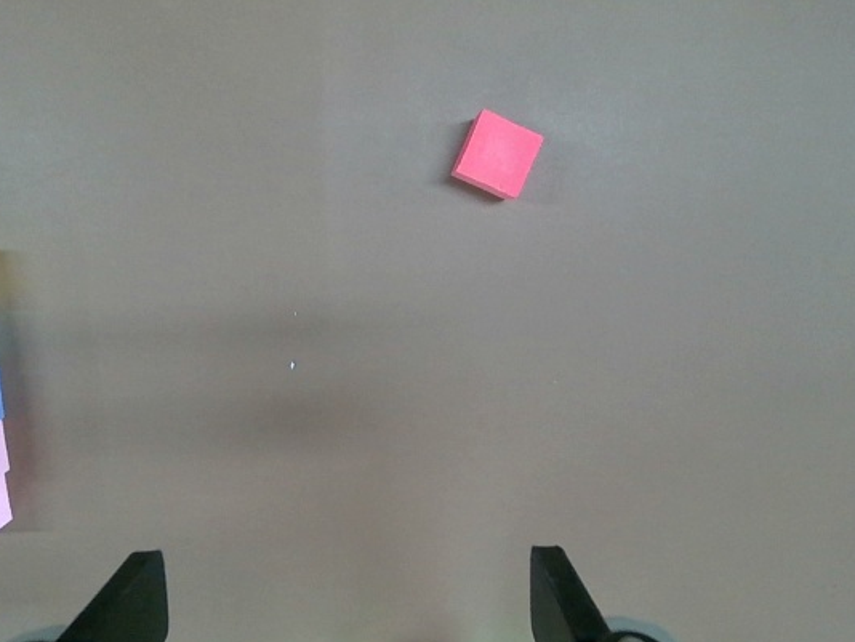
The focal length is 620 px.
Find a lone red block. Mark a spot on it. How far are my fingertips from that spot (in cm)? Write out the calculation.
Where the fingertips would meet: pixel (348, 559), depth: about 16.4 cm
Lone red block: pixel (498, 154), depth: about 55.3 cm
Forward = object depth - fingertip depth = 55.3 - 16.4 = 38.9 cm
Right of the fingertips: about 10.8 cm
Down from the fingertips: about -22.0 cm
Total distance = sqrt(forward^2 + right^2 + down^2) = sqrt(38.9^2 + 10.8^2 + (-22.0)^2) = 46.0 cm
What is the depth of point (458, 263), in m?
0.630
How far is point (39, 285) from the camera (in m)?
0.639
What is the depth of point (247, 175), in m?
0.615
